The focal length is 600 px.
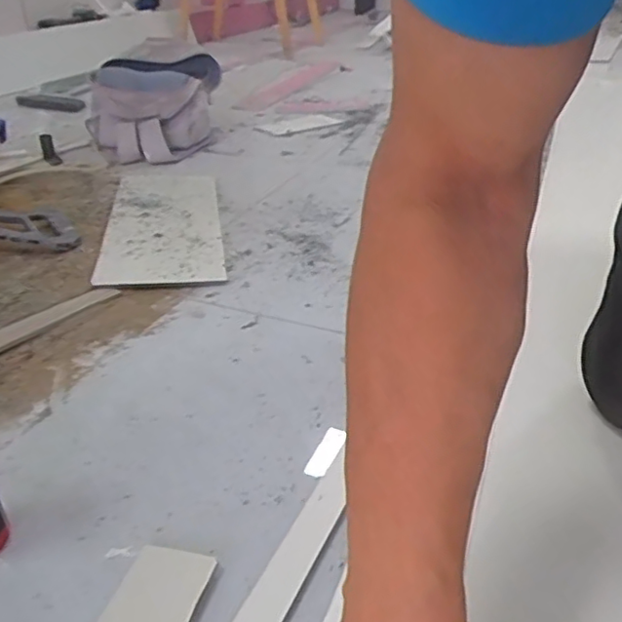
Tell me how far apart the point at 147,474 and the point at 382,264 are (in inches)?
20.56

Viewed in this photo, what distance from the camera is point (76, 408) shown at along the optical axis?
75.6 cm

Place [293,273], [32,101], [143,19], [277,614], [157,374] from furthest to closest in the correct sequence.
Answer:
[143,19] → [32,101] → [293,273] → [157,374] → [277,614]

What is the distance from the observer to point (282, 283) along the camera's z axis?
106.5 cm

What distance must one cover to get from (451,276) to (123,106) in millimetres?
1384

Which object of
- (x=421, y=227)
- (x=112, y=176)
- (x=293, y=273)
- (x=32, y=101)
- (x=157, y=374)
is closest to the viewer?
(x=421, y=227)

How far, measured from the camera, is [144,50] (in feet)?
5.025

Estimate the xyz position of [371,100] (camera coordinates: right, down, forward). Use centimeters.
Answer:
(22.0, -75.8, 216.8)

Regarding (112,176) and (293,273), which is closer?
(293,273)

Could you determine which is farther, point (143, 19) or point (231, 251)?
point (143, 19)

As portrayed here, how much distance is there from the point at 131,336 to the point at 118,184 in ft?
1.890

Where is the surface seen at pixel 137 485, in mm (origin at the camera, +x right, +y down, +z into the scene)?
(-191, 192, 665)

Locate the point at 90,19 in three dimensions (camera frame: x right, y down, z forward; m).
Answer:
(-0.790, -1.042, 2.154)

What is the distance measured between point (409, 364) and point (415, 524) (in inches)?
2.52

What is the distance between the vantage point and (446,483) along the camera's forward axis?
246mm

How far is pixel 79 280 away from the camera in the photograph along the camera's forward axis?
98.4 cm

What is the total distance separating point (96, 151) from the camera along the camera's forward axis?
1517 millimetres

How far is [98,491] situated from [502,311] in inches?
21.12

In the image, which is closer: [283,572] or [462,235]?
[462,235]

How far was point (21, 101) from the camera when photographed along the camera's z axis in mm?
1727

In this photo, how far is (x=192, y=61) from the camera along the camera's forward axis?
62.97 inches

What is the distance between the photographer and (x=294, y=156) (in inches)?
65.02

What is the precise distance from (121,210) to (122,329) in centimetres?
39.2
